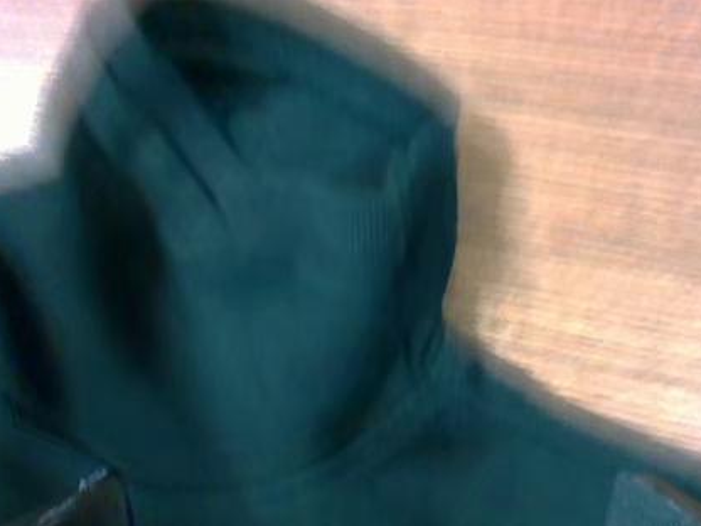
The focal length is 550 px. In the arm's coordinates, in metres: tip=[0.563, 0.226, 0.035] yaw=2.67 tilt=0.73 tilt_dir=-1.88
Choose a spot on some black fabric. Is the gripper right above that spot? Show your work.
Black fabric: pixel (160, 319)
Where the gripper would land: (408, 488)
Error right in the image ≈ -0.071 m
Error up in the image ≈ 0.045 m
Image right, in the arm's axes = (cos(yaw), sin(yaw)) = (cos(2.67), sin(2.67)) = (-0.891, 0.454)
Image up, in the arm's axes = (-sin(yaw), cos(yaw)) = (-0.454, -0.891)
Move = error right × image right + error up × image up = -0.071 × (-0.891, 0.454) + 0.045 × (-0.454, -0.891) = (0.043, -0.072) m
Goal = tip + move = (0.563, 0.226) + (0.043, -0.072) = (0.606, 0.154) m
Distance to move = √(0.043² + (-0.072)²) = 0.084 m
Lined up (within 0.02 m)? 0.084 ≥ 0.02, so no
